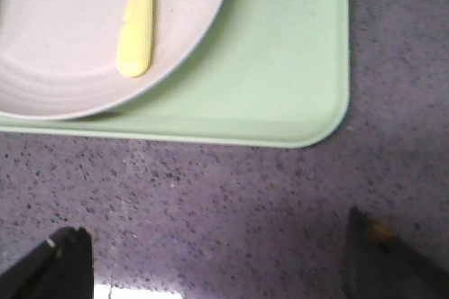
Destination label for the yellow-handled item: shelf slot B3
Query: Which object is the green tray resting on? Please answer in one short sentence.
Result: The green tray is resting on a dark speckled surface.
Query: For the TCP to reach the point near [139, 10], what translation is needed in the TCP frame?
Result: 4.9 cm left; 4.4 cm up; 20.9 cm forward
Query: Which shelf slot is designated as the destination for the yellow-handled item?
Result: Slot B3
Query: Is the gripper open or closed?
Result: It is open.
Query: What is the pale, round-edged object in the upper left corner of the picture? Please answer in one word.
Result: Bowl
